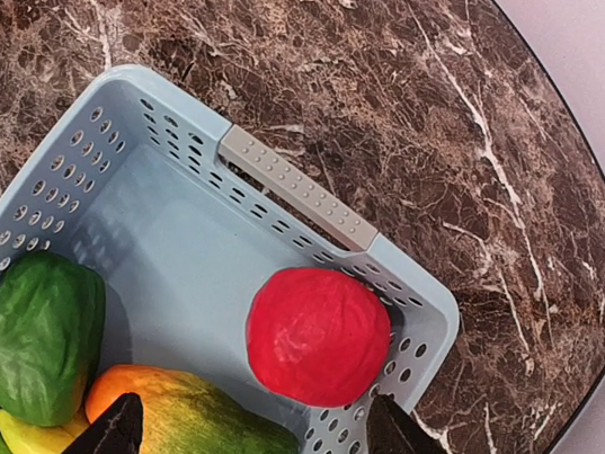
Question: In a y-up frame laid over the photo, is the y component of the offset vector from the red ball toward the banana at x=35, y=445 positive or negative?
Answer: Negative.

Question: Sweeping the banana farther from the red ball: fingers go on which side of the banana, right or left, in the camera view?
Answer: Right.

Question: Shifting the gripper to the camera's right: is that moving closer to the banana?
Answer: No.

